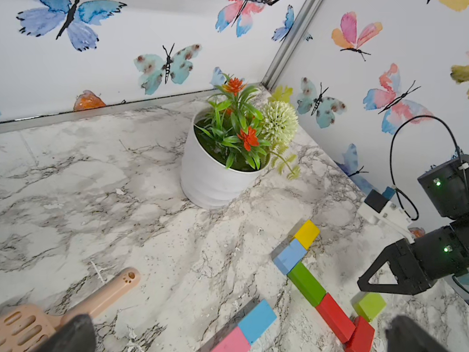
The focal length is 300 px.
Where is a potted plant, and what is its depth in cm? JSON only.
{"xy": [239, 135], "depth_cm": 39.3}
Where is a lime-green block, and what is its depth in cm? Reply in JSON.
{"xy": [301, 277], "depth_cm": 47.1}
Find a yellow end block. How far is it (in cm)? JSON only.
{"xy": [307, 232], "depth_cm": 54.1}
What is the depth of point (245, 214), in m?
0.523
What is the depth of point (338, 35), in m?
0.767
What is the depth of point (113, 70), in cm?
52.4
